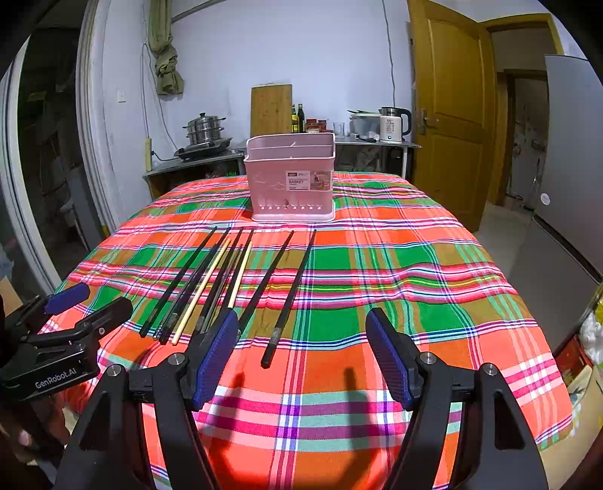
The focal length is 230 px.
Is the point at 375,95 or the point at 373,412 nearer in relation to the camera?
the point at 373,412

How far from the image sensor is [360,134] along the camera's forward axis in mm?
1471

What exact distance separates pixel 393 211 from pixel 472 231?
1.921 m

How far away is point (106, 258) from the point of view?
1.072 feet

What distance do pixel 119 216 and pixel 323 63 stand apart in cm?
179.0

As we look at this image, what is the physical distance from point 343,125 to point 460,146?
91.6 centimetres

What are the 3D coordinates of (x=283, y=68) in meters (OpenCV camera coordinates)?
(-0.121, -1.384, 1.327)

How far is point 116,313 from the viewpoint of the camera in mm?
123

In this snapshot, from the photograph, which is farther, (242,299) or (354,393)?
(242,299)

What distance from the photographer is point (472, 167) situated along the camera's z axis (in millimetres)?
1365

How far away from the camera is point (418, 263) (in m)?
0.264

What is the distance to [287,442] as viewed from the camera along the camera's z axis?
10.8 cm

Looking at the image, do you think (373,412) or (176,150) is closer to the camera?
(373,412)

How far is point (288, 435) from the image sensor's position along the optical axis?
112mm

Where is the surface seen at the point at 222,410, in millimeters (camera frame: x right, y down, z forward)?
(-53, 109, 127)

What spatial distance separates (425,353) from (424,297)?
16.7cm

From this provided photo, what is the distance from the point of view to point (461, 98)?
107.7cm

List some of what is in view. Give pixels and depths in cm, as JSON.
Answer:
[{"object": "kettle", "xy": [392, 124], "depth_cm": 116.9}, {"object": "pink utensil basket", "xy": [290, 177], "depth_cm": 35.2}]
